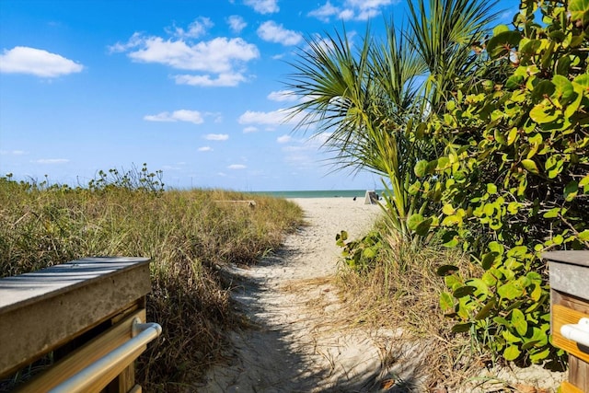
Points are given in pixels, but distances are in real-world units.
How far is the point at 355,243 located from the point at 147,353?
8.84 feet

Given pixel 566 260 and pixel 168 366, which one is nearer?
pixel 566 260

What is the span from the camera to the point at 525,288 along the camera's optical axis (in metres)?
2.23

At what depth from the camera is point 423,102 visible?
4.46 metres

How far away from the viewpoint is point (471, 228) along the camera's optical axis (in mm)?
3533

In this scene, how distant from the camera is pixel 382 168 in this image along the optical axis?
4777mm

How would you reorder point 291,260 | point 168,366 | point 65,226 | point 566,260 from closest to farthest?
point 566,260 < point 168,366 < point 65,226 < point 291,260

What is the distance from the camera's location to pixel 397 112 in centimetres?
477

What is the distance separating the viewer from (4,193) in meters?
4.57

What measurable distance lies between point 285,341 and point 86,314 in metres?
2.94

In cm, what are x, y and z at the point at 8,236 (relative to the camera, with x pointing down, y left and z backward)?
(27, 192, -280)

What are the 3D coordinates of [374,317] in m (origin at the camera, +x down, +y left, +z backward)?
(1.10, -0.72, -3.79)

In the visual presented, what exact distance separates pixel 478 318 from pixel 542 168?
3.36 feet

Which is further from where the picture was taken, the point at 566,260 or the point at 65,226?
the point at 65,226

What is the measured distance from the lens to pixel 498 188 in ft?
9.89

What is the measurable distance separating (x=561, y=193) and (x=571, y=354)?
6.23 ft

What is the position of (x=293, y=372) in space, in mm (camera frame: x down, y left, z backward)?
(1360, 11, -3225)

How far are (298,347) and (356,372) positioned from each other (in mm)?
612

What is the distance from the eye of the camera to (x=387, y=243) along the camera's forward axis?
4.50 m

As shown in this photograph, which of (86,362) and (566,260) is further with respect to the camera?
(566,260)

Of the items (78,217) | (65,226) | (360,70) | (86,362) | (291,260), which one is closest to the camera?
(86,362)

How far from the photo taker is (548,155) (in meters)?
2.40

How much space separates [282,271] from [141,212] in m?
2.33
